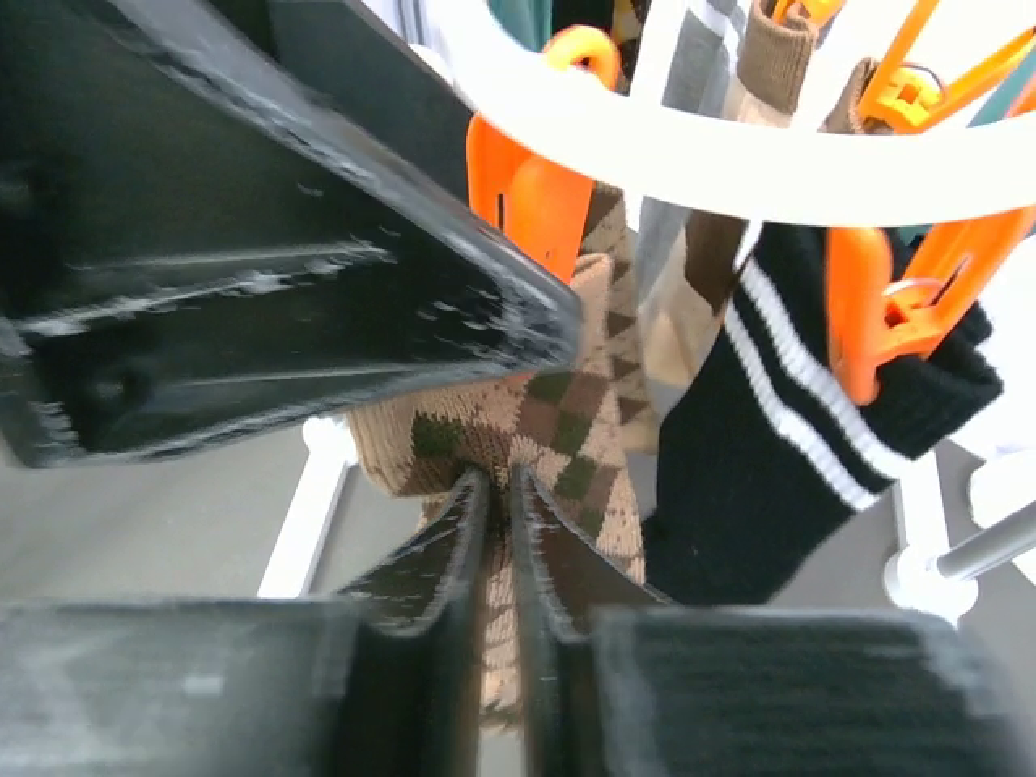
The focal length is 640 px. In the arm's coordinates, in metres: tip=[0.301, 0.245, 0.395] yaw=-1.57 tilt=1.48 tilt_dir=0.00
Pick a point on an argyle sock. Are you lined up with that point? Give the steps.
Argyle sock: pixel (560, 405)
Spot straight below the gripper: (502, 480)
Offset right in the image: about 0.015 m
Offset up in the image: about 0.018 m
Image right, in the arm's axes = (cos(yaw), sin(yaw)) = (cos(-1.57), sin(-1.57)) = (0.001, -1.000)
Image up, in the arm's axes = (-sin(yaw), cos(yaw)) = (1.000, 0.001)
Move = offset right * image right + offset up * image up = 0.015 * (0.001, -1.000) + 0.018 * (1.000, 0.001) = (0.018, -0.015) m
New position = tip + move = (0.301, 0.245) + (0.018, -0.015) = (0.319, 0.230) m
Distance to move = sqrt(0.018^2 + (-0.015)^2) = 0.023 m
Lined up (within 0.02 m)? 0.023 >= 0.02, so no
